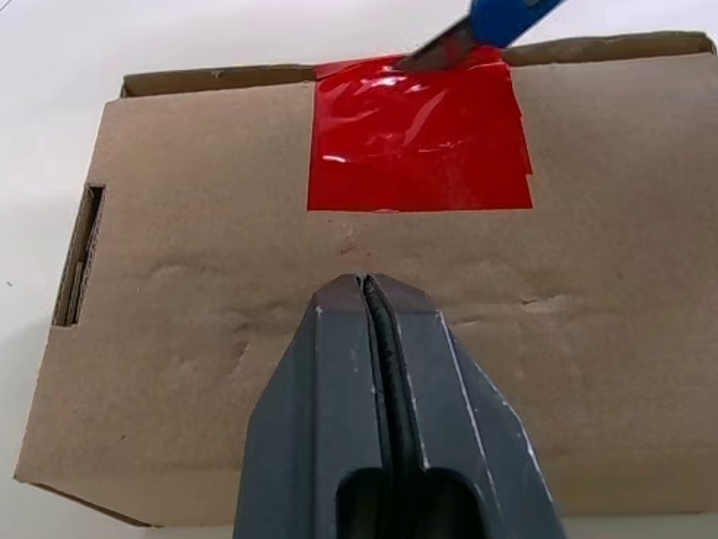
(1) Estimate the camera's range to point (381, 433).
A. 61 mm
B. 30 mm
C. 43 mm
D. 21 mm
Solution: A. 61 mm
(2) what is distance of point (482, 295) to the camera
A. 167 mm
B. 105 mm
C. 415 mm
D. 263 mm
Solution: B. 105 mm
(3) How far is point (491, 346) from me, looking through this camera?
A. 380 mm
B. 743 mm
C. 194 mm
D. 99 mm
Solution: D. 99 mm
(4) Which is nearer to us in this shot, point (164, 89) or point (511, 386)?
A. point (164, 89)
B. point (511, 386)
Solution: B. point (511, 386)
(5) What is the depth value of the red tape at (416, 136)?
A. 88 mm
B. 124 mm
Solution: B. 124 mm
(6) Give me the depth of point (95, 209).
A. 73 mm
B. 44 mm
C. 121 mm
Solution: C. 121 mm
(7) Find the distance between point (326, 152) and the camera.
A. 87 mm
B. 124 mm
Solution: B. 124 mm
